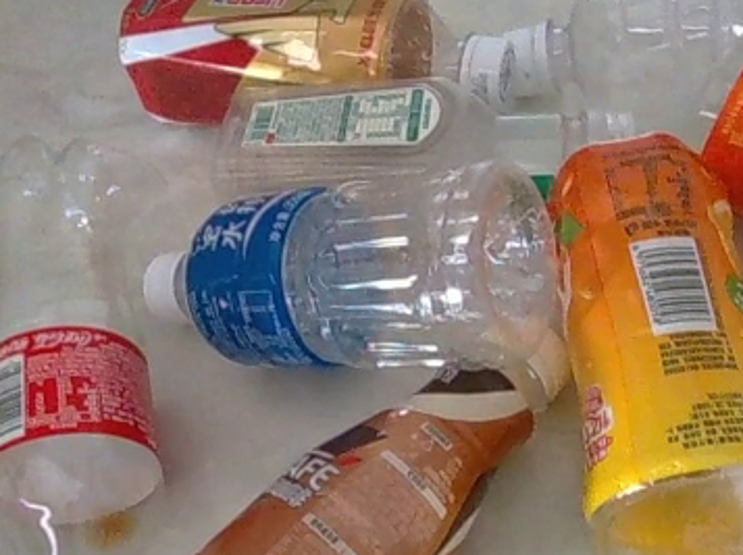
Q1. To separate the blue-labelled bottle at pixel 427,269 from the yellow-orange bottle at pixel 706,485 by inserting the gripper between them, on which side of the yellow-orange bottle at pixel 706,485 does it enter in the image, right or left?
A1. left

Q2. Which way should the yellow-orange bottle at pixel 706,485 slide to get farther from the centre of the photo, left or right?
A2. right

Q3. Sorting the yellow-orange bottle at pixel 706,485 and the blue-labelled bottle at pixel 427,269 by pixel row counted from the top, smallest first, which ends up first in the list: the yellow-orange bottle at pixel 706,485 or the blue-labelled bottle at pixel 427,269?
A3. the blue-labelled bottle

